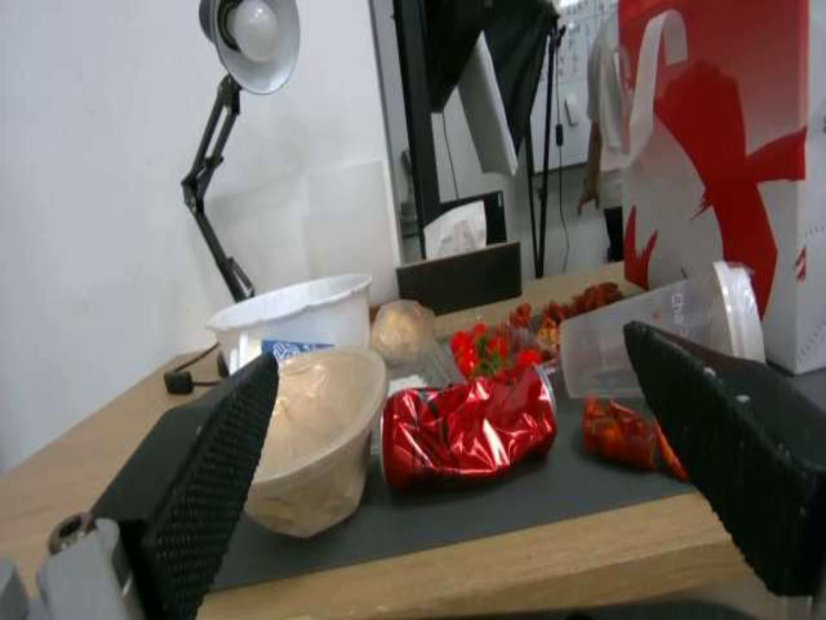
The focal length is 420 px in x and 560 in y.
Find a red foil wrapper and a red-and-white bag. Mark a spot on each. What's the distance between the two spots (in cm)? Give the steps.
Red foil wrapper: pixel (471, 431), depth ≈ 31.5 cm
Red-and-white bag: pixel (724, 145), depth ≈ 38.5 cm
Gap in the image plane ≈ 30.3 cm
Depth gap = 38.5 − 31.5 = 7.0 cm
Total distance = √(gap in the image plane² + depth gap²) = √(30.3² + 7.0²) = 31.1 cm
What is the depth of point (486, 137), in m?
1.413
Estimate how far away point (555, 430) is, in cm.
30.9
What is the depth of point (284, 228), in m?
0.854
